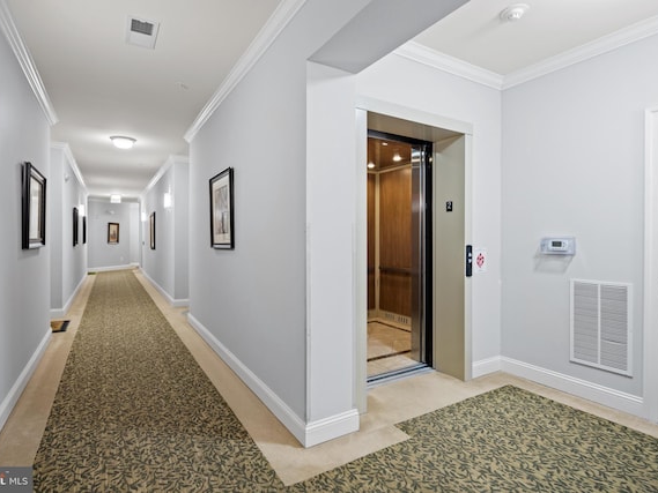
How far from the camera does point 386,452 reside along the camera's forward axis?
214cm

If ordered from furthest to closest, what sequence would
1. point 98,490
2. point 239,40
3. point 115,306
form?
1. point 115,306
2. point 239,40
3. point 98,490

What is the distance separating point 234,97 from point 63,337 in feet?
12.2

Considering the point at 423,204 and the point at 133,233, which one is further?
the point at 133,233

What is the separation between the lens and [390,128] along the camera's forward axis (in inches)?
121

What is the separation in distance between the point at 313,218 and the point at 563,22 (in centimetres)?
226

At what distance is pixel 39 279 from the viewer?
3.66 m

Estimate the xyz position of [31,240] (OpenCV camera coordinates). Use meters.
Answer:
(-2.65, -0.05, 3.19)

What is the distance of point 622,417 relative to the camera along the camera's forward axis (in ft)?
8.56

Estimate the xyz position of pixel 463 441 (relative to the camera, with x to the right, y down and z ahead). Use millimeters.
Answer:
(824, 1202, 2258)

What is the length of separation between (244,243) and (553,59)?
3021 mm

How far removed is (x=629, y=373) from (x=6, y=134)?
15.7 ft

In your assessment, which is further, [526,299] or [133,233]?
[133,233]

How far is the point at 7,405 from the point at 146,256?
9.22m

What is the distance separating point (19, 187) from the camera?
289 cm

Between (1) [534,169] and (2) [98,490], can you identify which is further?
(1) [534,169]

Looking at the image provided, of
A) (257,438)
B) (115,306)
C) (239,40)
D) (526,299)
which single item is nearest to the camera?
(257,438)

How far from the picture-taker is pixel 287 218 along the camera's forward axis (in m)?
2.42

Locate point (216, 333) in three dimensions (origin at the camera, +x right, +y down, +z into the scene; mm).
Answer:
(-1262, 973, 4068)

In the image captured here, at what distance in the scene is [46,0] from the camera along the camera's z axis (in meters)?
2.26

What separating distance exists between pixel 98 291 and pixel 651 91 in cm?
971

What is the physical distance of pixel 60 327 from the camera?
5015 millimetres

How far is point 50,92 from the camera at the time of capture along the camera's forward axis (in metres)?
3.69
